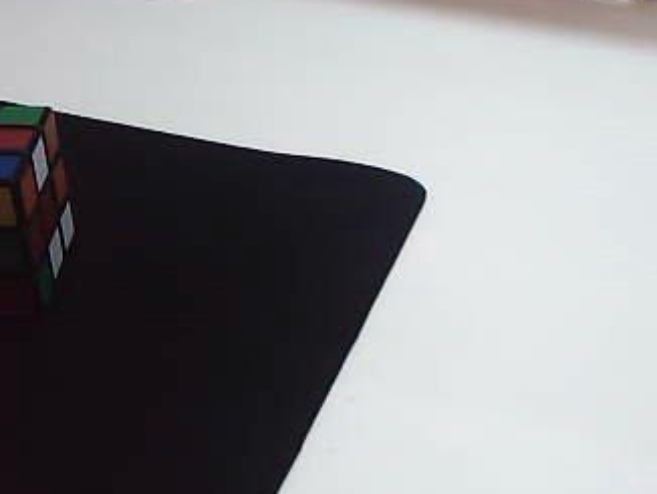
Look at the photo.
### Estimate the camera's range to point (651, 208). (Unit: centimeters) Use a full sentence.
From the look of it, point (651, 208) is 41.7 cm from the camera.

### Tell me the distance between point (113, 394) and point (142, 148). (Unit: centimeters) Use a full sentence.
A straight line from point (113, 394) to point (142, 148) would be 16.9 cm long.

### Is point (299, 103) more than 22 cm from where the picture was taken?
yes

### Give me the range from the camera to point (113, 394). (Unit: centimeters) Tell me briefly.
The range from the camera to point (113, 394) is 31.2 cm.

